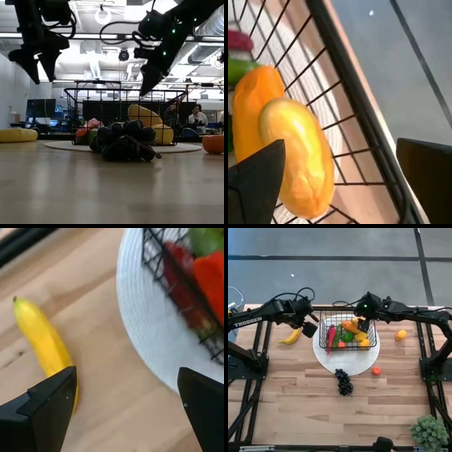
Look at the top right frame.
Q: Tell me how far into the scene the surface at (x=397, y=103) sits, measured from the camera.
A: The camera is 1.52 m from the surface at (x=397, y=103).
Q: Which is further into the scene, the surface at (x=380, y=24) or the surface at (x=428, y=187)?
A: The surface at (x=380, y=24) is more distant.
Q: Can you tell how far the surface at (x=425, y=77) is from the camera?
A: The camera is 1.73 m from the surface at (x=425, y=77).
